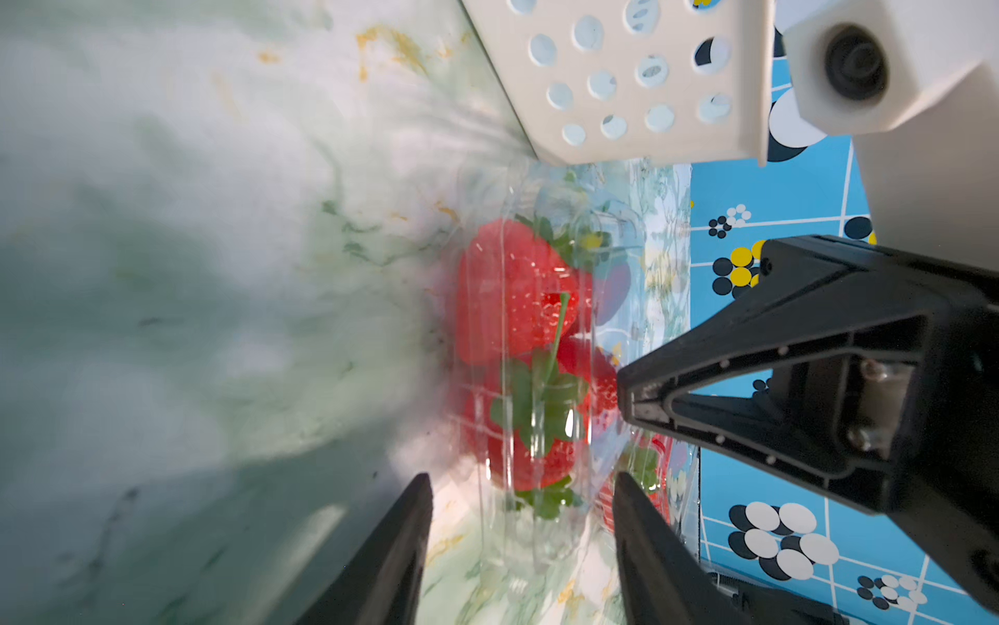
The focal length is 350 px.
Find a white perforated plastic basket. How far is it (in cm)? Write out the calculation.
Pixel: (629, 79)
Opposite edges: (502, 82), (770, 82)
Span in the image = 770 − 502 = 268 px
Physical span ≈ 8.4 cm
Depth = focal length × physical span / span in the image = 350 × 8.4 / 268 = 11.0 cm
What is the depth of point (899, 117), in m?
0.08
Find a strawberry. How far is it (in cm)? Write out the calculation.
Pixel: (515, 276)
Opposite edges: (457, 291), (578, 291)
Span in the image = 578 − 457 = 121 px
Physical span ≈ 3.9 cm
Depth = focal length × physical span / span in the image = 350 × 3.9 / 121 = 11.3 cm
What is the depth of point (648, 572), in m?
0.07
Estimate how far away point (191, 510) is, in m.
0.06
